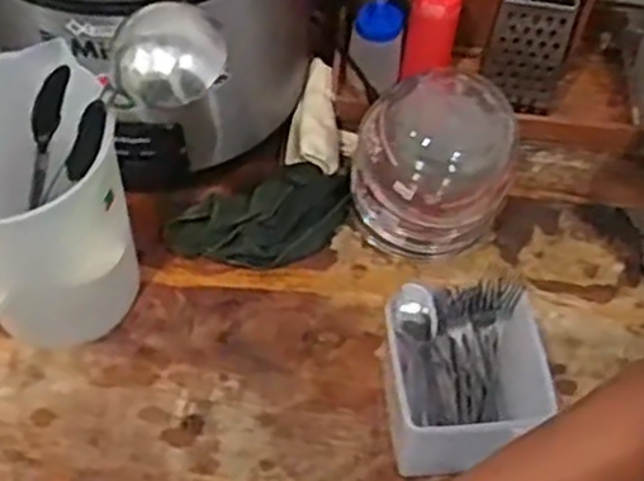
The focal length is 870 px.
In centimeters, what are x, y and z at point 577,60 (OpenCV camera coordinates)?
(34.8, -24.7, 118.1)

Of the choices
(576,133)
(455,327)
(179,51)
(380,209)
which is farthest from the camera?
(576,133)

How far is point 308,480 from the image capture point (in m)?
0.87

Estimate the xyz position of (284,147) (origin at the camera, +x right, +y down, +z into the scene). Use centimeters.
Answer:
(-4.6, -11.5, 107.2)

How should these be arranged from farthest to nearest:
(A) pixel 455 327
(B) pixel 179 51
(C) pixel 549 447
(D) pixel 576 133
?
(D) pixel 576 133 → (A) pixel 455 327 → (B) pixel 179 51 → (C) pixel 549 447

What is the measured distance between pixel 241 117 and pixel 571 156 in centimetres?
41.7

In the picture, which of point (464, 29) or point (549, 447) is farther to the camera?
point (464, 29)

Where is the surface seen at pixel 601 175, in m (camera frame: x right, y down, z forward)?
(0.340, -0.080, 1.058)

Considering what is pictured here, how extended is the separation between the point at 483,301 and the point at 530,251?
235 millimetres

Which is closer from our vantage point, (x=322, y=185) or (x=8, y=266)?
(x=8, y=266)

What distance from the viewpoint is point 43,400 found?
914 millimetres

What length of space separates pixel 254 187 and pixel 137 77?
13.90 inches

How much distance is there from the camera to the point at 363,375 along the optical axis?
0.93 m

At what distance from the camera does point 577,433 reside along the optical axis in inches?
21.45

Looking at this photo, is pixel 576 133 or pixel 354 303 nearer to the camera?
pixel 354 303

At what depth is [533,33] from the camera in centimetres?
100.9

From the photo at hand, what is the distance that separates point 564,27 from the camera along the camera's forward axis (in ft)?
3.28

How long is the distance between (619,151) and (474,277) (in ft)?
0.88

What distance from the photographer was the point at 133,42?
754 mm

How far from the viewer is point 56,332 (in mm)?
919

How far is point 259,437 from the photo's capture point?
0.89 metres

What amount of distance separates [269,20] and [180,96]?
0.31 meters

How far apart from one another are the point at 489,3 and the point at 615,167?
261mm
